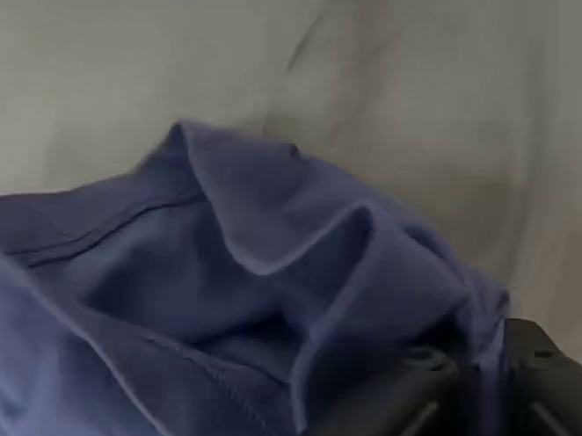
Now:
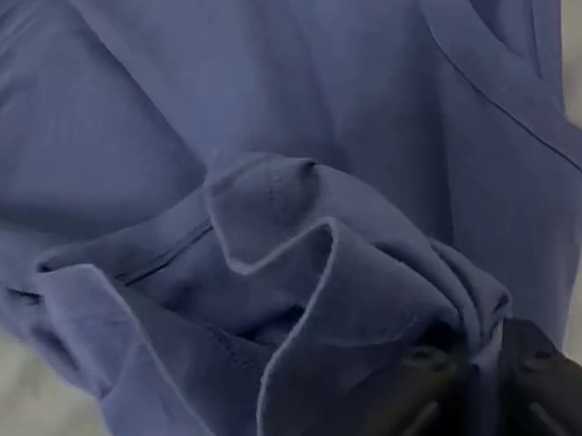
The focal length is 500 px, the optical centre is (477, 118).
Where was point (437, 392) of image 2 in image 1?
on the gripper
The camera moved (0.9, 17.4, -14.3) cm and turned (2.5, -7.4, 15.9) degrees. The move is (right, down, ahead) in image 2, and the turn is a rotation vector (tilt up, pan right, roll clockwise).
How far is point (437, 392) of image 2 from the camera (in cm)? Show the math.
Same point in image 1: it moves with the camera, so can't triangulate
Estimated depth ≈ 8.0 cm
